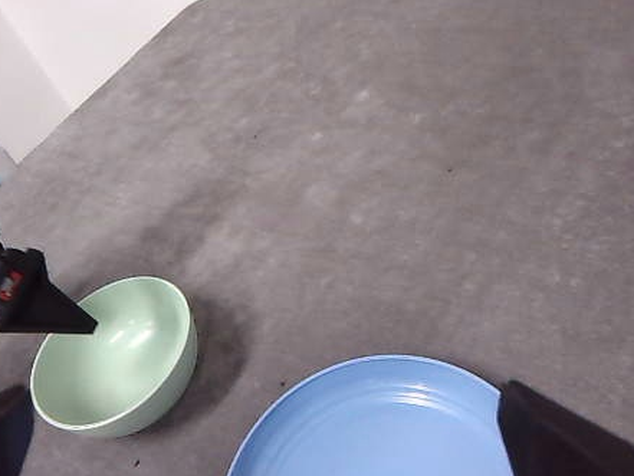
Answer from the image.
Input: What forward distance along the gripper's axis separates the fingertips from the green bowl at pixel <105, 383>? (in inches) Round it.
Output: That'd be 14 in.
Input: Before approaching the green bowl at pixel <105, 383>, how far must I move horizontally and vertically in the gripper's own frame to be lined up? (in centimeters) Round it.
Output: Move 13 cm to the left and 23 cm down.
